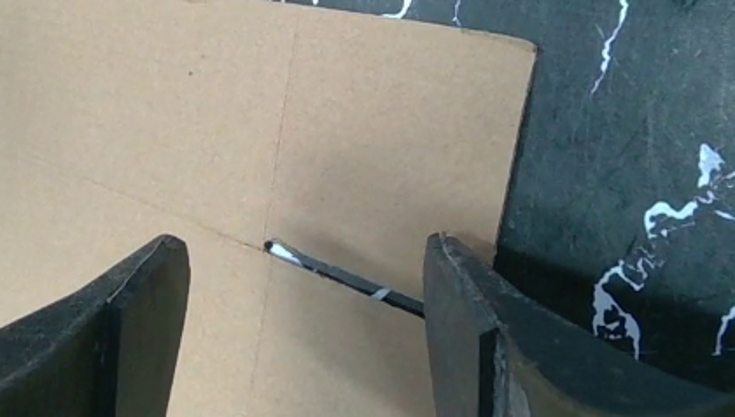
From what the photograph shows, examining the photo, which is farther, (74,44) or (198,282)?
(74,44)

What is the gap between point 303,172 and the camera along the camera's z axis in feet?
0.58

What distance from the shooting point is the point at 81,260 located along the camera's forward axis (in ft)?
0.75

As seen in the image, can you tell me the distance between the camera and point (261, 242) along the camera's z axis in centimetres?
18.6

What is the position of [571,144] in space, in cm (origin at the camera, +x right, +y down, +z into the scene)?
(3.7, -1.2, 13.9)

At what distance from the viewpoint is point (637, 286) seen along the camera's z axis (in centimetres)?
13.4

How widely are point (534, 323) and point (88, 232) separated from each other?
0.547 ft

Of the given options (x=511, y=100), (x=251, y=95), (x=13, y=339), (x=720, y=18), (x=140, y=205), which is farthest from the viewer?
(x=140, y=205)

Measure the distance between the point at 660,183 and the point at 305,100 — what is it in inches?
3.18

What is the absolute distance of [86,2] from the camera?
8.72 inches

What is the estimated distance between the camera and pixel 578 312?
141 mm

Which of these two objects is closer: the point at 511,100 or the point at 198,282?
the point at 511,100

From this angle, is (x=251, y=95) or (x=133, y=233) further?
(x=133, y=233)

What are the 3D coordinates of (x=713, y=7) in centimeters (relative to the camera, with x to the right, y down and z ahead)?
(5.6, -3.3, 12.4)

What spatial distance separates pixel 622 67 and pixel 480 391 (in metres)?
0.07

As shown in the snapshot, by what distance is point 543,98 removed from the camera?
14.2cm

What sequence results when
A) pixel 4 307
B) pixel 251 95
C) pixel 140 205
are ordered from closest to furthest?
pixel 251 95
pixel 140 205
pixel 4 307

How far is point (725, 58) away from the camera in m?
0.12

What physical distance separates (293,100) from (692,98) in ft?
0.29

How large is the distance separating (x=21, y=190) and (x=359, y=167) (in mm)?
137

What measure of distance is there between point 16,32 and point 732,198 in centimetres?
21.9

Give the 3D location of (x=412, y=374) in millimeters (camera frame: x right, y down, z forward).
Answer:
(9, 35, 163)

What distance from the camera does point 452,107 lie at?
0.501 ft
